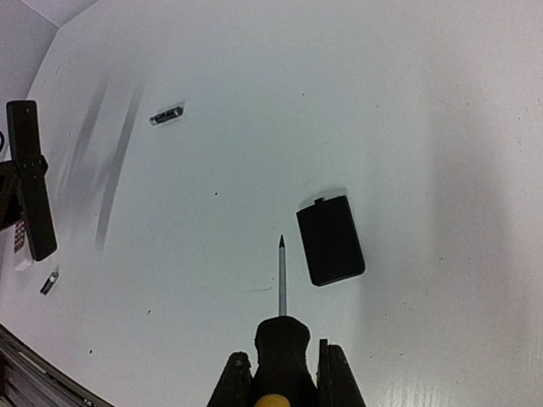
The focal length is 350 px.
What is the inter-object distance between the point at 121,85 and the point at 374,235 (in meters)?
0.402

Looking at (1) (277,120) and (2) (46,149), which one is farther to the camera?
(2) (46,149)

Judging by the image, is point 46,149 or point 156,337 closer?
point 156,337

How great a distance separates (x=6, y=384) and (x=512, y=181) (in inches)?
27.17

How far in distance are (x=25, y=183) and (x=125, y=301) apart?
0.151m

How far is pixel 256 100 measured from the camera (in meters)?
0.311

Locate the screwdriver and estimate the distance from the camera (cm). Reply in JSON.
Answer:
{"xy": [282, 329], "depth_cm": 10.2}

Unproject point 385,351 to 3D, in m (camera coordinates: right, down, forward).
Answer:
(0.072, 0.096, 0.203)

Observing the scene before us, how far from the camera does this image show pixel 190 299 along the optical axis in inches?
11.23

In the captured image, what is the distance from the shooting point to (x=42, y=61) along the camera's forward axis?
2.425 feet

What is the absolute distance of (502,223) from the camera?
7.42 inches

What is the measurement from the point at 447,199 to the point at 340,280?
9.0 centimetres

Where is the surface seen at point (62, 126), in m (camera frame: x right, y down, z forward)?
(-0.354, -0.127, 0.509)

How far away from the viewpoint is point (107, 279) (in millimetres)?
344

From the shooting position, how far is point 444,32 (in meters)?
0.241

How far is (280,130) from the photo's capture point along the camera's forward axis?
28.9cm

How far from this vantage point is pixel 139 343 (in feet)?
0.982

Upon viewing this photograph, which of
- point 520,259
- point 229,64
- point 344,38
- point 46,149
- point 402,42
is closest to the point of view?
point 520,259
